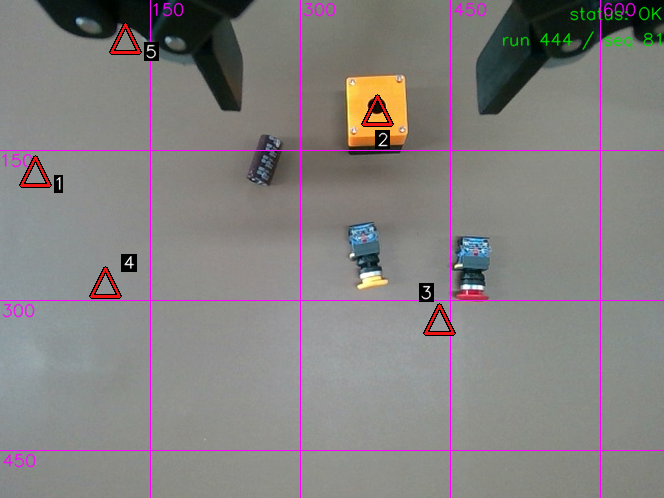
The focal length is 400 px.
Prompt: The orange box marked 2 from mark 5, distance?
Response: around 39.5cm

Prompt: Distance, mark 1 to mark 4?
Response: around 19.5cm

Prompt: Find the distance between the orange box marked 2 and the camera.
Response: around 50.4cm

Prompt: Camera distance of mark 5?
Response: around 58.7cm

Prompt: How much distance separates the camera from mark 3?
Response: around 50.8cm

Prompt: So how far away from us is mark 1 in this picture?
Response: around 56.2cm

